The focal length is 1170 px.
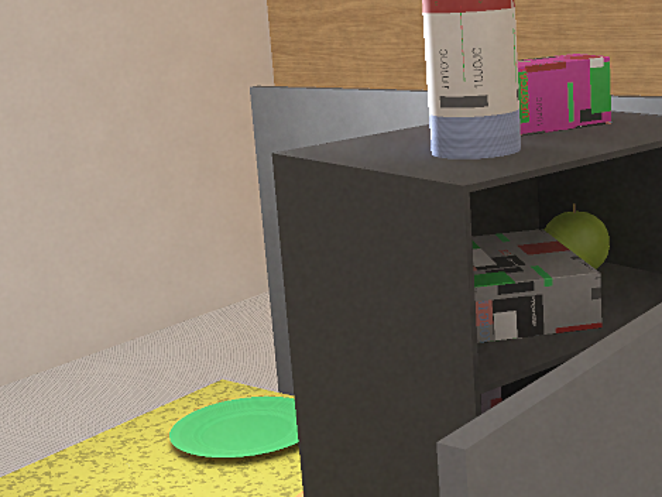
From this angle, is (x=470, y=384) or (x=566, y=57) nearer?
(x=470, y=384)

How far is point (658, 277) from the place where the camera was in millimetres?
1297

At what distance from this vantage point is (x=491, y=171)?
3.372 feet

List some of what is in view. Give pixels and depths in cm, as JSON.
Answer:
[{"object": "box", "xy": [563, 92], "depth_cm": 121.1}, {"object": "plate", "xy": [237, 428], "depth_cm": 193.9}]

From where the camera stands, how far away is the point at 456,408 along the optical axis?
104.5cm

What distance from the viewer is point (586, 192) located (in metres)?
1.379

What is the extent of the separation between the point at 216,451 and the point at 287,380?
46.6 centimetres

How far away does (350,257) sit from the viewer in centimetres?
113.4

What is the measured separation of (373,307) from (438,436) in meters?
0.138

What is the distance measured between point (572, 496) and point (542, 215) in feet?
2.404

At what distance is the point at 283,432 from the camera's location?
1904mm

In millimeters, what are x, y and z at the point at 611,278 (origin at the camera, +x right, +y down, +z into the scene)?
(319, 35, 1308)

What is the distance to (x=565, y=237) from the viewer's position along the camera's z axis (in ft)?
4.269

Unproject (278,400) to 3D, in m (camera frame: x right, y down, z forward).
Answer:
(-0.088, 0.259, 2.016)

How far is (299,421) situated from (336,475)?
0.249 feet

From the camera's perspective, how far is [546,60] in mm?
1234
